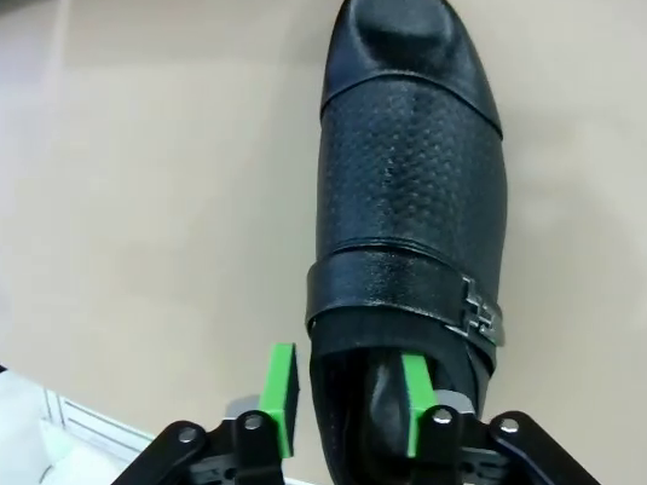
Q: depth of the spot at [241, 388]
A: approx. 10.8 inches
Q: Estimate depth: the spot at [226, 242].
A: approx. 10.1 inches
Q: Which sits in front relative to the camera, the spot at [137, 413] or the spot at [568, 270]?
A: the spot at [568, 270]
